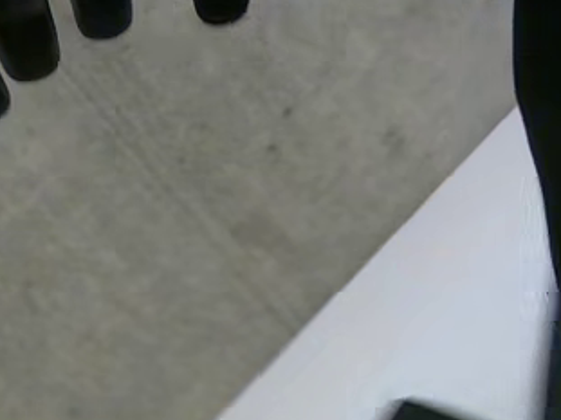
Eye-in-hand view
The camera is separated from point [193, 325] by 0.654 metres.
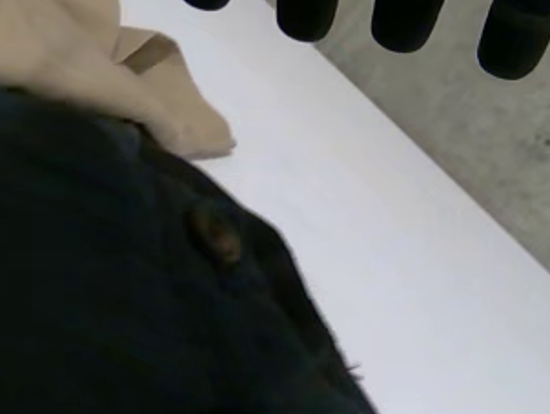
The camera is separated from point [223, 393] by 0.143 metres.
